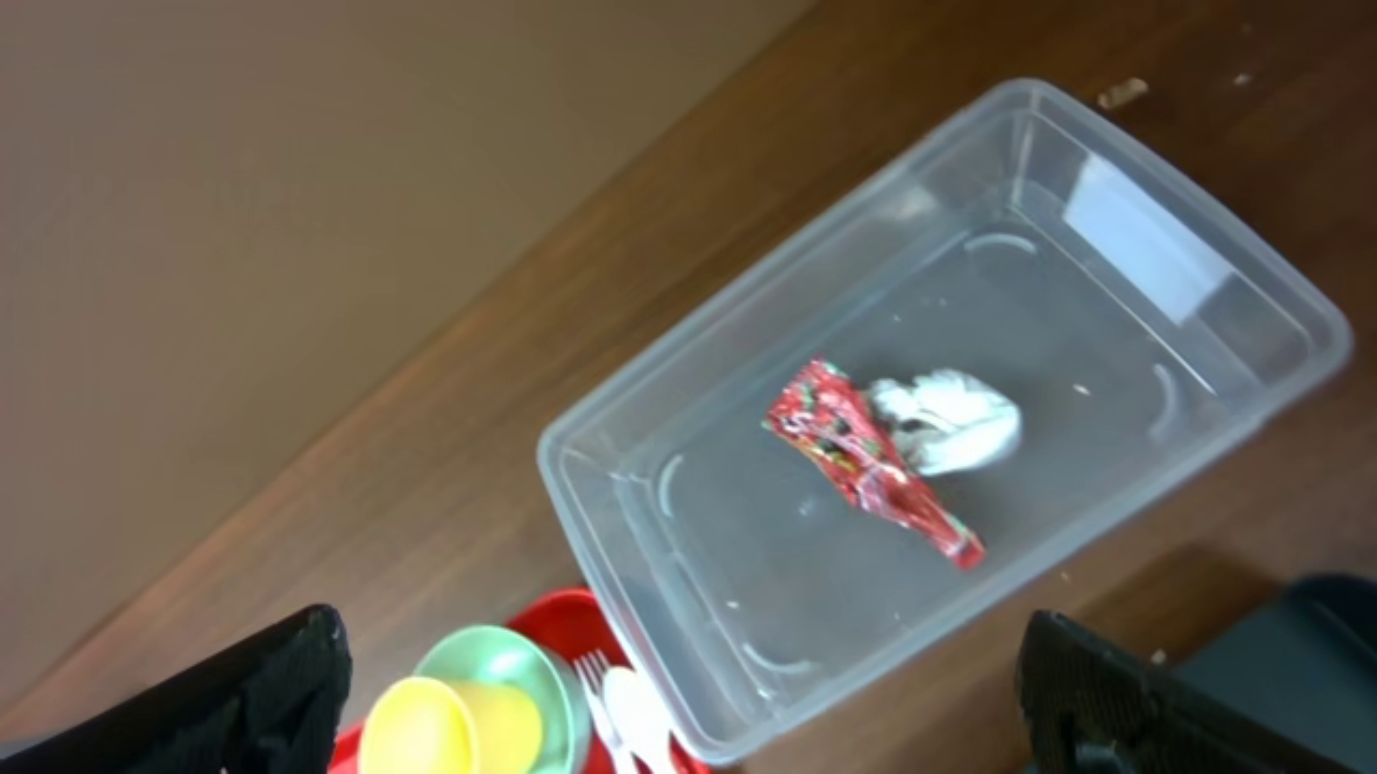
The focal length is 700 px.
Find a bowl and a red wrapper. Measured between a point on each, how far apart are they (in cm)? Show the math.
Bowl: pixel (485, 654), depth ≈ 41.0 cm
Red wrapper: pixel (820, 418), depth ≈ 39.4 cm
Gap in the image plane ≈ 23.9 cm
Depth gap = 41.0 - 39.4 = 1.6 cm
Total distance = sqrt(gap in the image plane^2 + depth gap^2) = sqrt(23.9^2 + 1.6^2) = 24.0 cm
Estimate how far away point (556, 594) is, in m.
0.440
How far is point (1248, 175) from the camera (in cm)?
38.0
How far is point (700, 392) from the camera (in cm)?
42.9
